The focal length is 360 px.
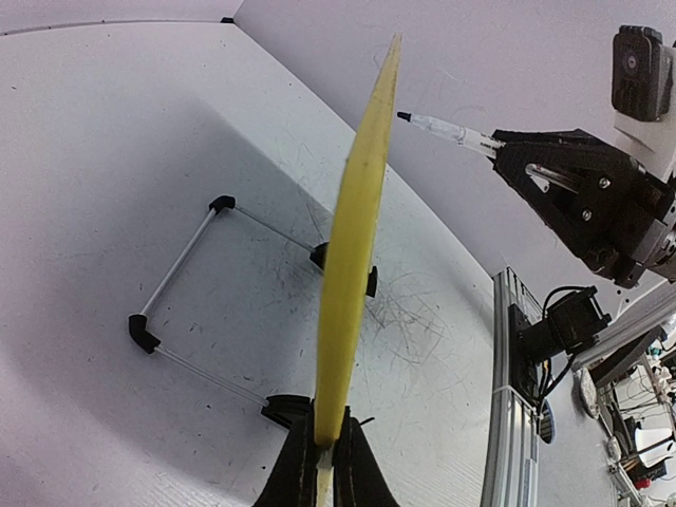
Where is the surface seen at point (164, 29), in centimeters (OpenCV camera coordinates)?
(-24.5, -32.3, 42.9)

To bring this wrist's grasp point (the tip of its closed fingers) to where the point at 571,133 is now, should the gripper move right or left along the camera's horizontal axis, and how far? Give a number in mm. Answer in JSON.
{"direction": "right", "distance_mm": 150}

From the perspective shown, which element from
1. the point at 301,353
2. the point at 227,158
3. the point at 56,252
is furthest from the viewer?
the point at 227,158

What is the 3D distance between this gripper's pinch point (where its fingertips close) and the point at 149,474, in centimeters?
13.6

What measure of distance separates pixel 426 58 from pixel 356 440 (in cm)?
61.1

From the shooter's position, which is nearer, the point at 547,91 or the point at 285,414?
the point at 285,414

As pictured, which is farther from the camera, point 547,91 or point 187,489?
point 547,91

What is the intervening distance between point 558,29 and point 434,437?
614 mm

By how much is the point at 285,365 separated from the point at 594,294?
17.49 inches

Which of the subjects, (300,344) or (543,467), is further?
(543,467)

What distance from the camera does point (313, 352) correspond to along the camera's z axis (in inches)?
11.07

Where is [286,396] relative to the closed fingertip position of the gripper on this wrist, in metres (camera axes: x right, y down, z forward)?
(-0.030, 0.054, 0.145)

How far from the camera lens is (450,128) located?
0.17 meters

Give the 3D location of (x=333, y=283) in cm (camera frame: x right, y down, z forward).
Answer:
(0.1, 0.5, 5.2)

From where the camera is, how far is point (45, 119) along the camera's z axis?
0.23m

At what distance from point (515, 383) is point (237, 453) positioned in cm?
40.5

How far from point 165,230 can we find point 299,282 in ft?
0.41

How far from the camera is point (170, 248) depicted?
250 millimetres

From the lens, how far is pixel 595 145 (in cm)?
16.0

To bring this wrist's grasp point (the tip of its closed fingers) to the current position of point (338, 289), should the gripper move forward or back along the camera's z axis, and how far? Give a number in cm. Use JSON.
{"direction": "back", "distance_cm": 4.1}

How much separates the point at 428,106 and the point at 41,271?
23.39 inches

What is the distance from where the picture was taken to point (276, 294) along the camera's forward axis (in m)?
0.29

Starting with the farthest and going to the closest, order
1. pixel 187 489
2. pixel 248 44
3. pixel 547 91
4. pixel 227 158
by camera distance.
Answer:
pixel 248 44
pixel 547 91
pixel 227 158
pixel 187 489

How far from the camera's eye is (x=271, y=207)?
1.157 ft

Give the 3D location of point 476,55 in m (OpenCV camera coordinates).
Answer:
(0.245, -0.317, 0.505)

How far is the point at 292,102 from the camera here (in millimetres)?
529

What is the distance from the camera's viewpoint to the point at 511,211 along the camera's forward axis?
23.69 inches
